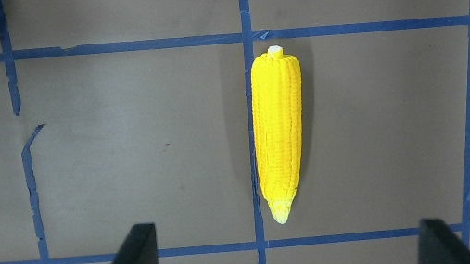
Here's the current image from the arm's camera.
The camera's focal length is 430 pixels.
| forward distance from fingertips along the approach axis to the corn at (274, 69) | 24.8 centimeters |
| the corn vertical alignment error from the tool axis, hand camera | up: 3.8 centimeters |
